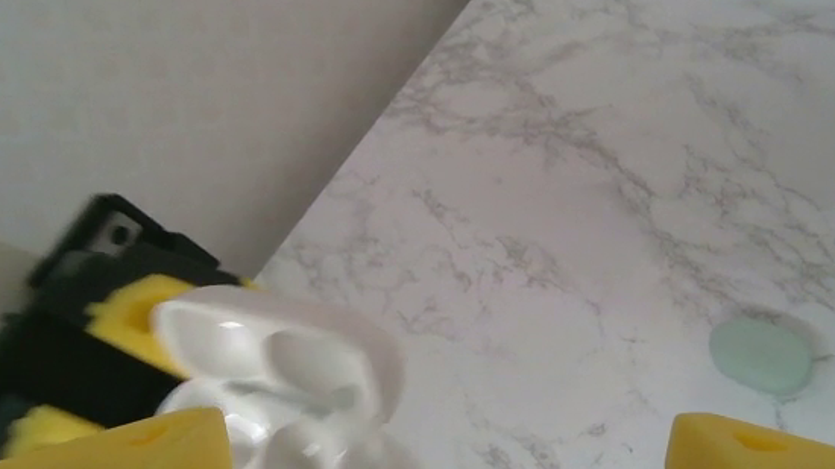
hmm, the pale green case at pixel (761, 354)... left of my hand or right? Right
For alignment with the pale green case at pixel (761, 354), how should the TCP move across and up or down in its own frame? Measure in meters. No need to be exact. Right 0.21 m, down 0.19 m
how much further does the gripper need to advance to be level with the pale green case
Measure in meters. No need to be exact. 0.24 m
